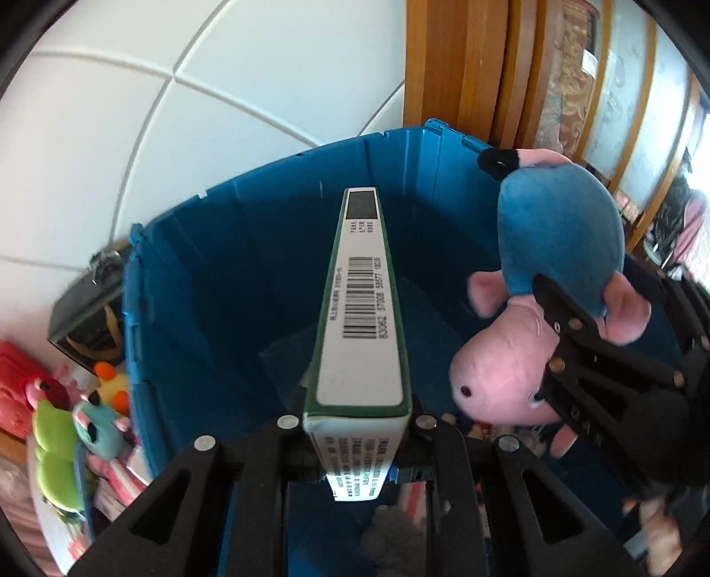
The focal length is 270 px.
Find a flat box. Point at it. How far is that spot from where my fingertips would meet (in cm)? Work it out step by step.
Where the fingertips would meet: at (353, 371), depth ~ 13.1 cm
Flat box: at (362, 311), depth ~ 8.1 cm
Forward = object depth - fingertip depth = 8.1 - 13.1 = -5.0 cm
Right of the fingertips ~ 0.3 cm
Down from the fingertips ~ -3.1 cm
Total distance = sqrt(forward**2 + right**2 + down**2) = sqrt((-5.0)**2 + 0.3**2 + (-3.1)**2) = 5.9 cm
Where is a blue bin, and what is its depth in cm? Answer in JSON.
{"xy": [187, 284], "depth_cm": 25.4}
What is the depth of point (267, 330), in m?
0.422
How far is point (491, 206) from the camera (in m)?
0.291
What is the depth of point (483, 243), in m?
0.328
